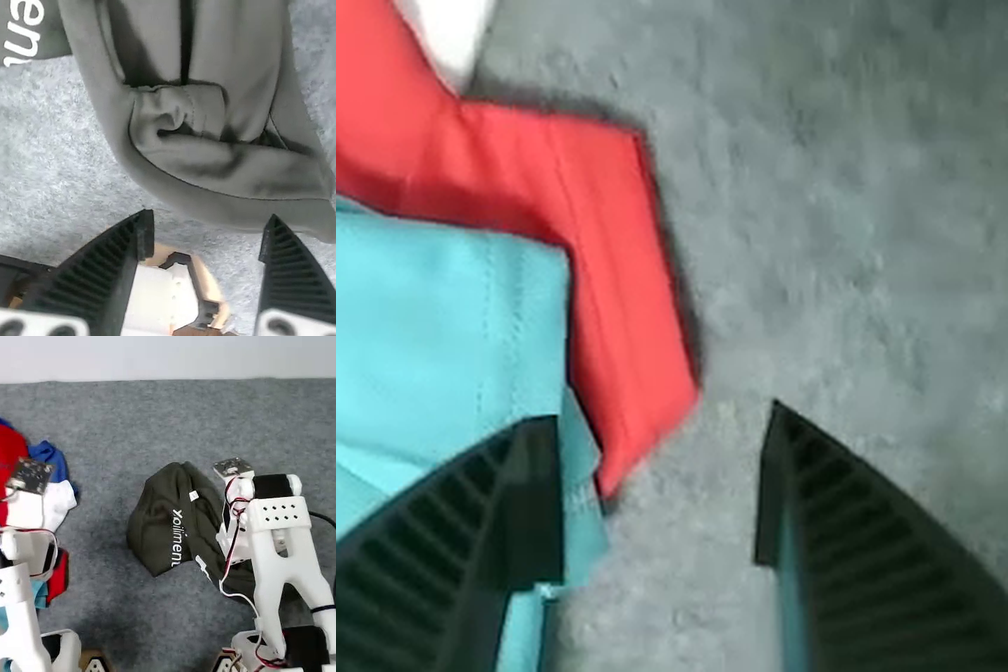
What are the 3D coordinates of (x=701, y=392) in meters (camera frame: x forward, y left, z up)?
(0.243, -0.007, -0.013)

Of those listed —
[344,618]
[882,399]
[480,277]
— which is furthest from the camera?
[882,399]

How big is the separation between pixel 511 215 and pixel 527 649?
0.09 meters

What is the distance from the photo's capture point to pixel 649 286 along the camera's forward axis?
22.8 centimetres

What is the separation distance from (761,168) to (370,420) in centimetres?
9.8

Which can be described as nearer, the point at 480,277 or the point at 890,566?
the point at 890,566

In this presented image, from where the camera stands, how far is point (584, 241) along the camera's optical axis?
22.7 cm

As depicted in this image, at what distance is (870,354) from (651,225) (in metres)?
0.06

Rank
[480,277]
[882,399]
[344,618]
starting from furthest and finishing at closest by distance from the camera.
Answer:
[882,399]
[480,277]
[344,618]

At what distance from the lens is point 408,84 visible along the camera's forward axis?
0.694 feet

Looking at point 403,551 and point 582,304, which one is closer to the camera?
point 403,551

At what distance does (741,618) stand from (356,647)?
0.549ft

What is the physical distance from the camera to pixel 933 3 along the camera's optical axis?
225mm

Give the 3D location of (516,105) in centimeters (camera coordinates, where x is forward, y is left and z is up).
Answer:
(23.3, 3.4, 5.1)

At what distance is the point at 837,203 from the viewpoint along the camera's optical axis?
23.4cm

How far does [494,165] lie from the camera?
0.738ft

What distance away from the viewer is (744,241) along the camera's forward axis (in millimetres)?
237

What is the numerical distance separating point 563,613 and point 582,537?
3.1 centimetres

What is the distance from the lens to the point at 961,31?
0.23 meters

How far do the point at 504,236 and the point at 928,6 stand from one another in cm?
10.1

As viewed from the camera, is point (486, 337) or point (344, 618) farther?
point (486, 337)

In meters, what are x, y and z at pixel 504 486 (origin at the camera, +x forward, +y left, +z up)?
(0.116, 0.018, -0.016)

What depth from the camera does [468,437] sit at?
0.704 ft
